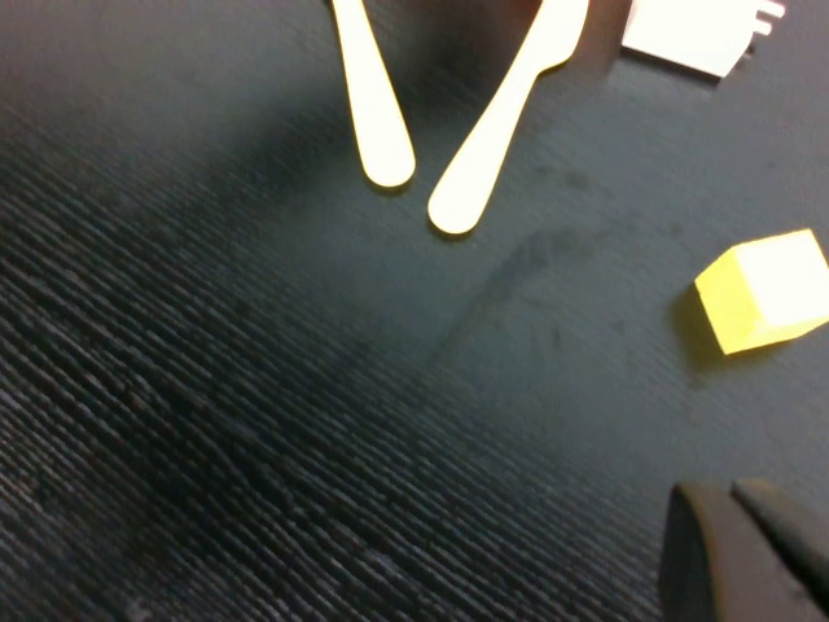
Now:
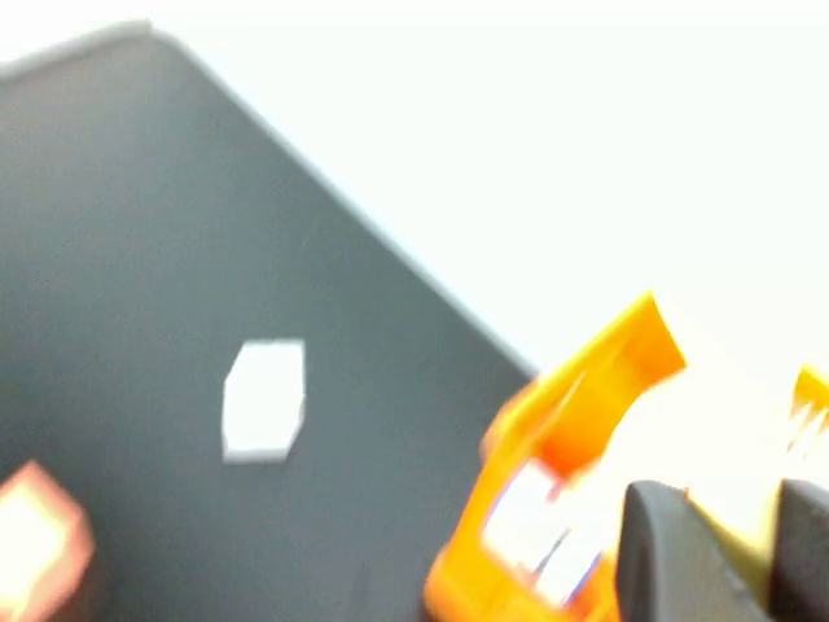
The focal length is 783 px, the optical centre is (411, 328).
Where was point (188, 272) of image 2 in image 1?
out of view
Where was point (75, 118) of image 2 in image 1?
out of view
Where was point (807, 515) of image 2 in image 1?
on the gripper
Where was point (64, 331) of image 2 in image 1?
out of view
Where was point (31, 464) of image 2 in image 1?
out of view
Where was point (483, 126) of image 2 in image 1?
out of view
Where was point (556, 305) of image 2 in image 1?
out of view
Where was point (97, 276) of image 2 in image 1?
out of view
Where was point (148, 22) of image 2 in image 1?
out of view
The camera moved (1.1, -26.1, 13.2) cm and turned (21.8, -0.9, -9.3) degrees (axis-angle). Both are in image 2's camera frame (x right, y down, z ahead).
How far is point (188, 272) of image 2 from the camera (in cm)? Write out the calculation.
Match in image 1: out of view, so can't triangulate
Depth by eye ≈ 47.8 cm
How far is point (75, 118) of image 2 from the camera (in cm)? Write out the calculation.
Match in image 1: out of view, so can't triangulate
Depth by eye ≈ 53.9 cm
